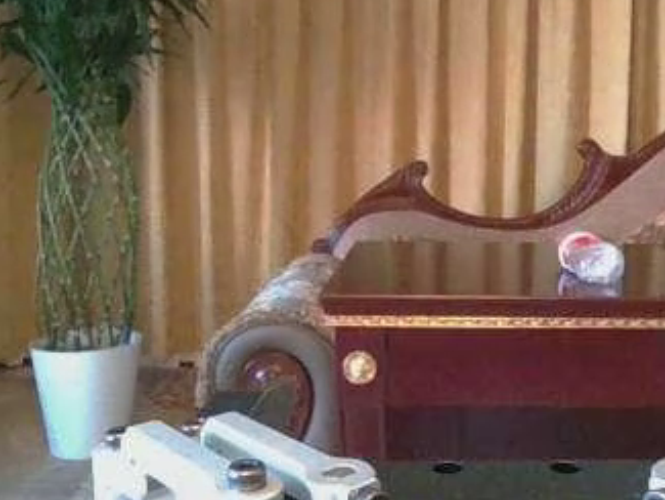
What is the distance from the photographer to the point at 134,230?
2.716 m

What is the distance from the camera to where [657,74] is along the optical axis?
3.004 meters

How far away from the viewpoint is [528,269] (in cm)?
122.5

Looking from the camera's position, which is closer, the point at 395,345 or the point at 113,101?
the point at 395,345

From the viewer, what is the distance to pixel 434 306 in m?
1.064

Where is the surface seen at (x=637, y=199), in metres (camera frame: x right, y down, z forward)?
(0.987, -0.162, 2.507)

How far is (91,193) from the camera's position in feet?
8.529

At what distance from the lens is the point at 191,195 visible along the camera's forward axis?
3.247 meters

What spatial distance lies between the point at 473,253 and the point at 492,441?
1.267 ft

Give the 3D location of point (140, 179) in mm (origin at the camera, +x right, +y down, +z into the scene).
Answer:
(-725, -276, 3212)

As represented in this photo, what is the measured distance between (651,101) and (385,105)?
105.3 centimetres

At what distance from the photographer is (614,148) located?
9.831 feet

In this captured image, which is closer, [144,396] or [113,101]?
[113,101]

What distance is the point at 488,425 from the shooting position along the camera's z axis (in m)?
1.500

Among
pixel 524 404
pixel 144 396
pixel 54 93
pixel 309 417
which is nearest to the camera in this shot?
pixel 524 404

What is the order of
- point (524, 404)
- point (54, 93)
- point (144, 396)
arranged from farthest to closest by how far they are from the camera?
1. point (144, 396)
2. point (54, 93)
3. point (524, 404)

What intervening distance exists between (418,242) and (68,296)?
1.599m

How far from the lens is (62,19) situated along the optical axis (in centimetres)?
242.3

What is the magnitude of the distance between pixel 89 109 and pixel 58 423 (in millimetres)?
960

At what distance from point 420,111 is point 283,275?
109.6 cm

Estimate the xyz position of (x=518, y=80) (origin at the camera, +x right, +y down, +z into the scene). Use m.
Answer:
(0.722, -0.657, 3.042)

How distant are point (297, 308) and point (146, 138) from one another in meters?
1.605

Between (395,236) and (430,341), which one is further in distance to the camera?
(395,236)
